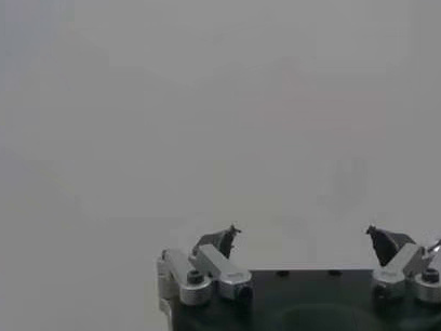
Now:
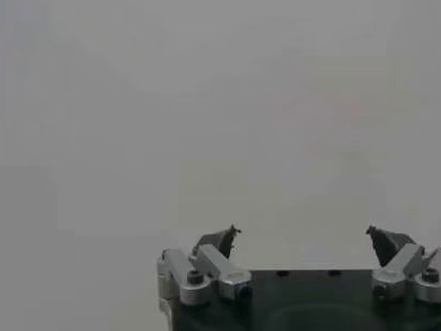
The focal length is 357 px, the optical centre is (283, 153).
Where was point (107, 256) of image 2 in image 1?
[98, 249]
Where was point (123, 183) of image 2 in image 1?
[115, 175]
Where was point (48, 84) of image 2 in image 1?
[39, 73]
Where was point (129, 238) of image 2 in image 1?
[120, 231]
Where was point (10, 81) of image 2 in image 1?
[0, 69]
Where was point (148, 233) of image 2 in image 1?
[140, 226]
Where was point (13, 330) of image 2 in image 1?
[1, 321]
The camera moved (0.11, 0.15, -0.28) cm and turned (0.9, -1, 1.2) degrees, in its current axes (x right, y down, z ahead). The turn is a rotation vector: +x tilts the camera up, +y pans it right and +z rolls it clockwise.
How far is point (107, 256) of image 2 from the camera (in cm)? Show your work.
Match in image 1: (98, 249)
Lens distortion: small
With the camera's turn undone = (98, 249) rotated by (-0.9, 1, -1.2) degrees = (107, 258)
Parallax in y = 258 - 256 = 2 px, too small to triangulate
Depth by eye ≈ 60.3 cm
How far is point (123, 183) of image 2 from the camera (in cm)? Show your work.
Match in image 1: (115, 175)
Lens distortion: small
With the camera's turn undone = (115, 175) rotated by (-0.9, 1, -1.2) degrees = (123, 184)
Parallax in y = 184 - 183 = 1 px, too small to triangulate
Depth by eye ≈ 61.6 cm
